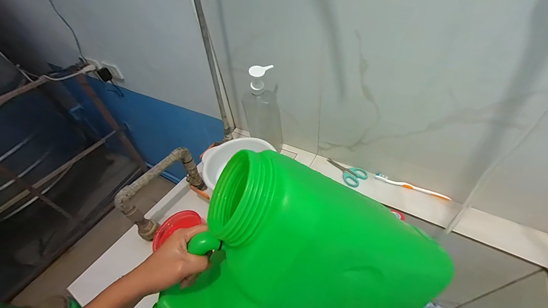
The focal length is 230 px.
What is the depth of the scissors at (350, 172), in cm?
66.1
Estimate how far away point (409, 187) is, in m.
0.593
